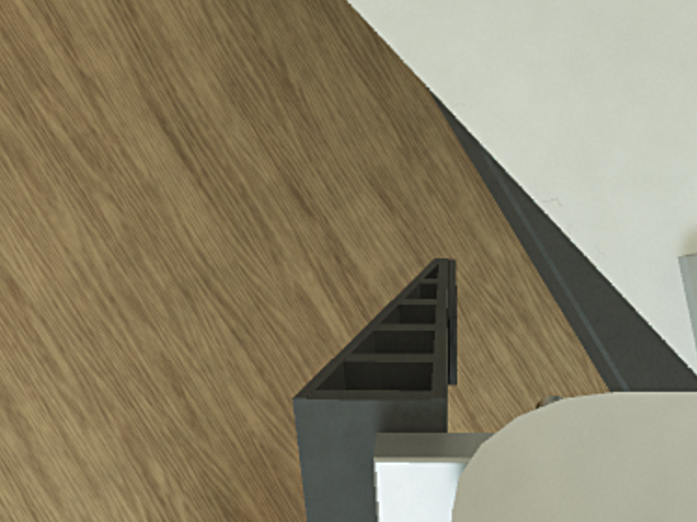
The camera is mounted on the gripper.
[request] Under 17 cm from the camera, the surface at column 558, row 125?
[reply] no
[request] From the surface at column 517, row 324, how far is the surface at column 469, row 287? Give it in centimeters.
[reply] 10.6
[request] Give me the direct distance from the surface at column 558, row 125 to the surface at column 289, row 151. Give it in centimeters.
[reply] 79.7
